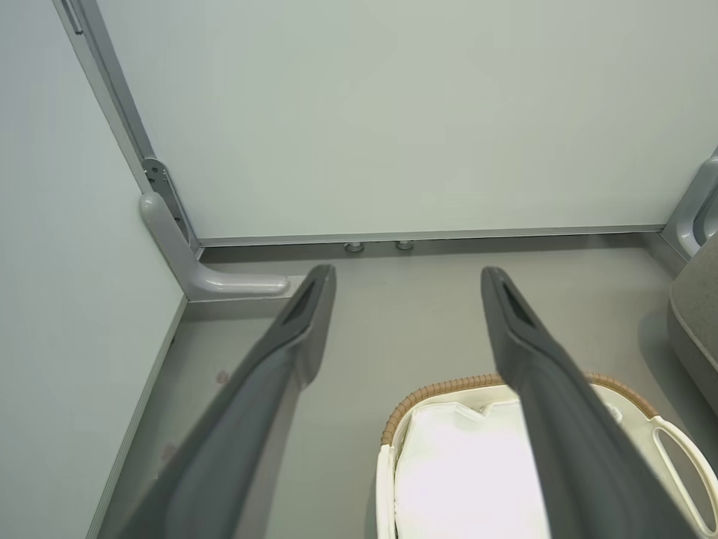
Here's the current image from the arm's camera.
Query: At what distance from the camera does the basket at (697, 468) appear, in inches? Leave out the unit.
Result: 11.7
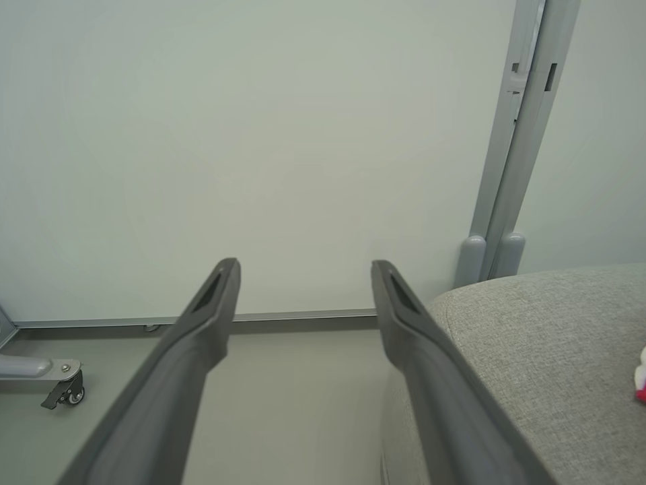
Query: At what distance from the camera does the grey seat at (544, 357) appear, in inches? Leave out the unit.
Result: 9.4
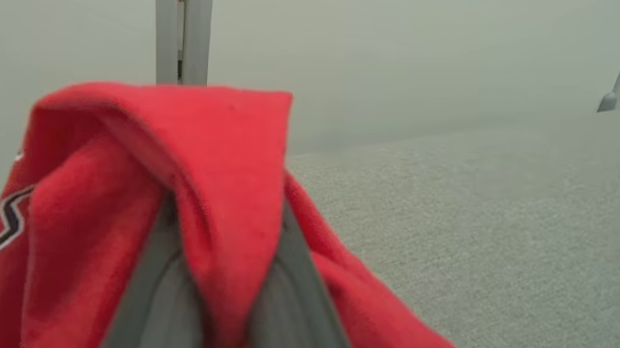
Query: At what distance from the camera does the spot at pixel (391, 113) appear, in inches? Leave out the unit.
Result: 37.1
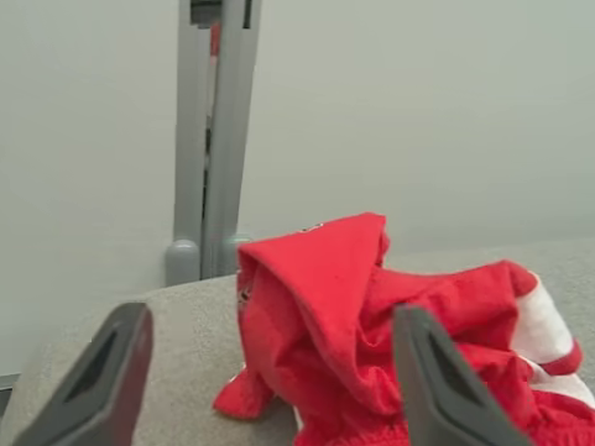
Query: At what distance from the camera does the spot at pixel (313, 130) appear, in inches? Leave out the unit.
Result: 26.7
